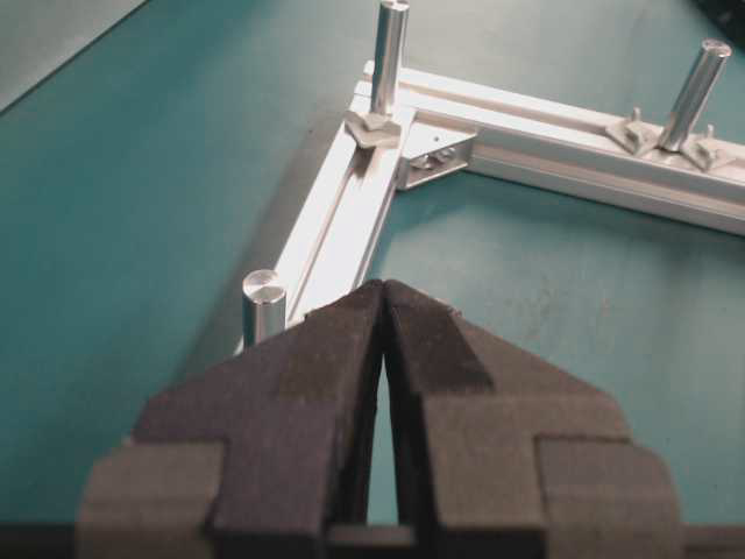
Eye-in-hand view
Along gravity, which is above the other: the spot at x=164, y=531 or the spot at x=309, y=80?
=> The spot at x=164, y=531.
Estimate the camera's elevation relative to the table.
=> 22.8 centimeters.
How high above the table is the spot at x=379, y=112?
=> 2.6 centimeters.
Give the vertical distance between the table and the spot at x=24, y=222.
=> 0.0 centimeters.
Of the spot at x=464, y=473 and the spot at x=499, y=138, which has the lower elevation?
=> The spot at x=499, y=138.
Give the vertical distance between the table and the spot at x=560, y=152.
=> 2.0 centimeters.
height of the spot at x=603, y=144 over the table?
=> 2.7 centimeters.
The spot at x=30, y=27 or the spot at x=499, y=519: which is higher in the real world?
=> The spot at x=499, y=519.
